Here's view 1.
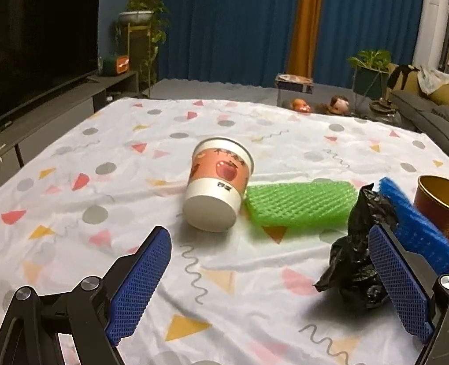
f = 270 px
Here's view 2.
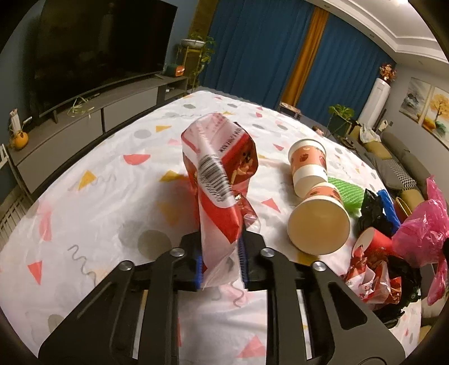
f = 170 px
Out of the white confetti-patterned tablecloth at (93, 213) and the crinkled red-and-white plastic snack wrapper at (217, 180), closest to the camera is the crinkled red-and-white plastic snack wrapper.
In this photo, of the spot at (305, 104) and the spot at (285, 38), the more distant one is the spot at (305, 104).
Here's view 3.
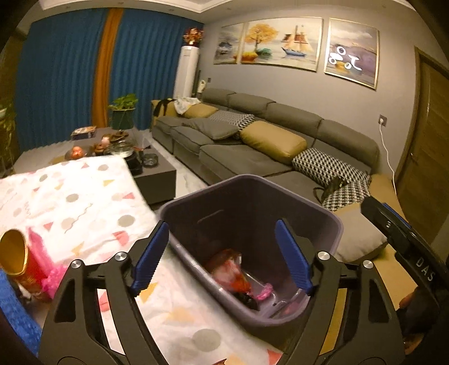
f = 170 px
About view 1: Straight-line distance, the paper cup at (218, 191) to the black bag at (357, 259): 13.0 cm.
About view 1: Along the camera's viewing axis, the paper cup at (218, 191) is 24.1 cm out.
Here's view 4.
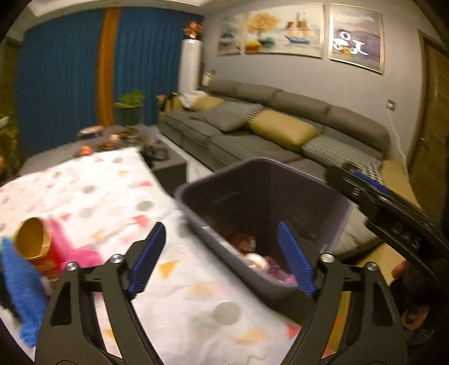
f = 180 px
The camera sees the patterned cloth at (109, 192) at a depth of 29.6 cm.
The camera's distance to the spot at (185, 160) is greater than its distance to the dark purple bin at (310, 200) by 67.9 cm.
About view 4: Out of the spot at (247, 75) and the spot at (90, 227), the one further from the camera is the spot at (247, 75).
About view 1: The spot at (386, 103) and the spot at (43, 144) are 156.1 cm apart.
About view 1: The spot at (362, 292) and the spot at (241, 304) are 9.4 cm apart.
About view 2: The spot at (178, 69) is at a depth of 161.3 cm.
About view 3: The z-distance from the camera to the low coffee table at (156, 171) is 89.0 cm.
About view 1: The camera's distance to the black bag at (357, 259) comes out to 17.2 cm.
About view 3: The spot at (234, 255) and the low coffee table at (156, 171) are 67.3 cm apart.
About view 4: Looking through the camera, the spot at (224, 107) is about 196.5 cm away.
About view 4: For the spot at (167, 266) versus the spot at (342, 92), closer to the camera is the spot at (167, 266).
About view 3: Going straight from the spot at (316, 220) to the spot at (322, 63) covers 190.2 cm.
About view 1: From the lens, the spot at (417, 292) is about 6.2 cm away.
